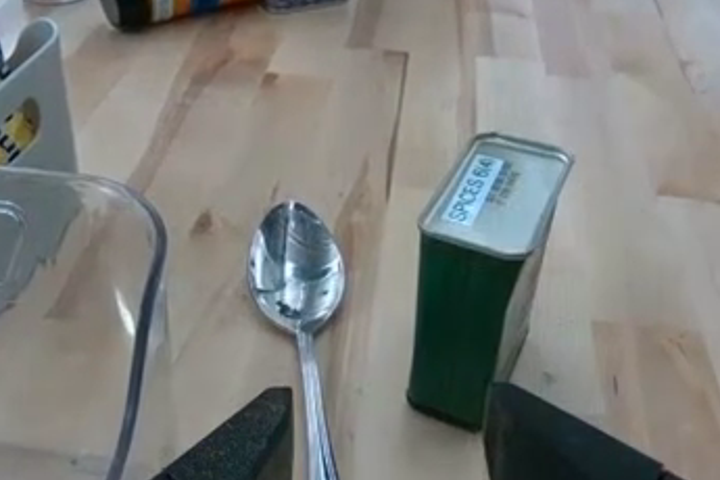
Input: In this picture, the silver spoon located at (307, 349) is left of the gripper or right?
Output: left
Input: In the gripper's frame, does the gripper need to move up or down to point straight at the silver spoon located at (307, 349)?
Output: down
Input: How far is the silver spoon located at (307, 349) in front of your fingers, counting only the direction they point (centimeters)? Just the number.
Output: 13.7
